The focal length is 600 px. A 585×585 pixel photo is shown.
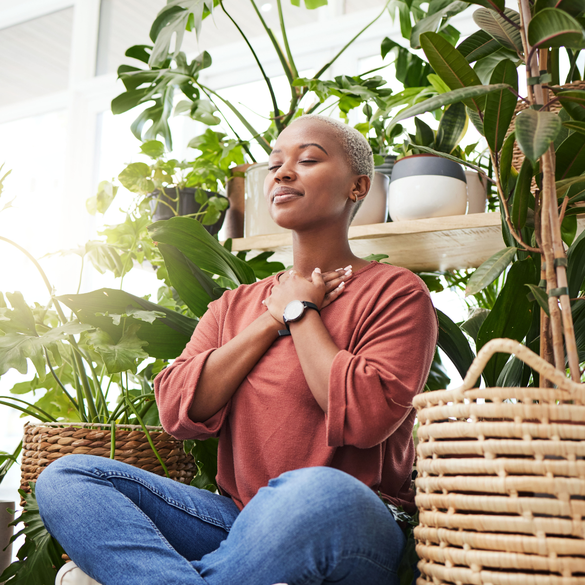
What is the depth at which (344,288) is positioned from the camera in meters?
1.01

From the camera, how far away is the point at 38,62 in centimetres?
287

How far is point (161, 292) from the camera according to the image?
5.93 ft

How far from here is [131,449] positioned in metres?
1.16

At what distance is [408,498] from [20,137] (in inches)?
104

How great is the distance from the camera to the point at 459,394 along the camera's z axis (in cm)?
64

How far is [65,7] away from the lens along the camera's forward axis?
9.16ft

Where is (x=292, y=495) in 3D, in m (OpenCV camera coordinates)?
(0.00, 0.24, 0.69)

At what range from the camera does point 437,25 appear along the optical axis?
3.82 ft

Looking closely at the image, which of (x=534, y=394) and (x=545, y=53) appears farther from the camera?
(x=545, y=53)

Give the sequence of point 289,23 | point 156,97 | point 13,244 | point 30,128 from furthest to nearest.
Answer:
point 30,128 > point 289,23 > point 156,97 > point 13,244

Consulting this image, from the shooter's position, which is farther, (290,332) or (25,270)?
(25,270)

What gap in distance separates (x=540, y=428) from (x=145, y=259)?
1336mm

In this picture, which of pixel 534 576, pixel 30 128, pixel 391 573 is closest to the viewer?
pixel 534 576

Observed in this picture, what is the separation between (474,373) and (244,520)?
13.6 inches

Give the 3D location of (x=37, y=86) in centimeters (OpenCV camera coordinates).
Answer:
(-124, -100, 289)

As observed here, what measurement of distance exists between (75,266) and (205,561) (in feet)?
6.57

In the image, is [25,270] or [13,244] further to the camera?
[25,270]

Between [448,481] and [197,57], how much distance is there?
4.76 feet

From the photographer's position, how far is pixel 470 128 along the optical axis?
6.42 feet

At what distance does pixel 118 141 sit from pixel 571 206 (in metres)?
2.08

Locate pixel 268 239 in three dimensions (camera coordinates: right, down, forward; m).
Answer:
(-0.06, -0.14, 1.57)

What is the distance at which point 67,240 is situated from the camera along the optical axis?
101 inches
